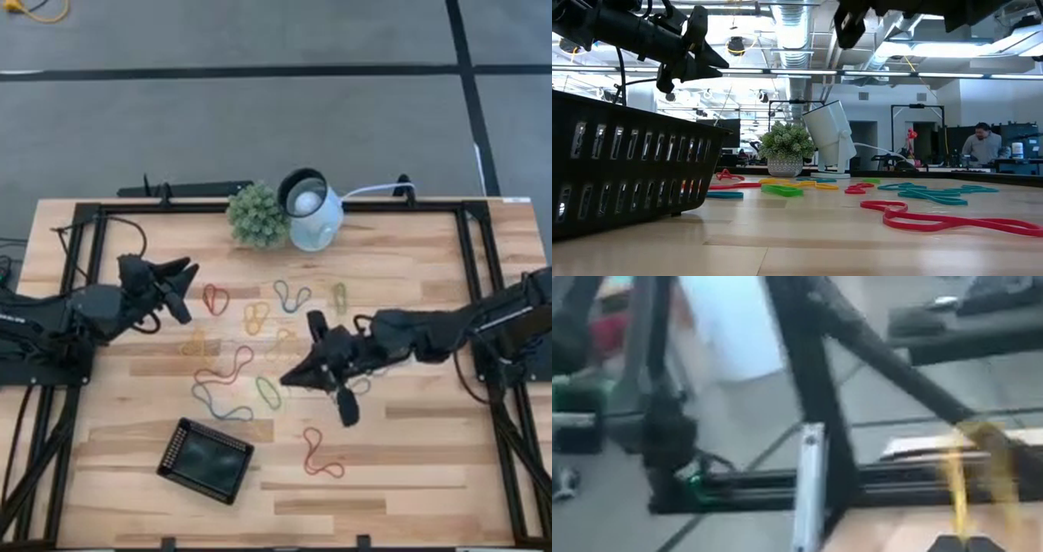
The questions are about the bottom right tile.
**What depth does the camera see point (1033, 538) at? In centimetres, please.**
47.6 cm

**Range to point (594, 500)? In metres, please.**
3.115 m

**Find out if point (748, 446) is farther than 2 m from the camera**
Yes

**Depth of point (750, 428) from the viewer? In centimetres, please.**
342.6 cm

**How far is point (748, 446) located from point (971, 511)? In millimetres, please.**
2599 mm

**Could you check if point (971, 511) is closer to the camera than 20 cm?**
No

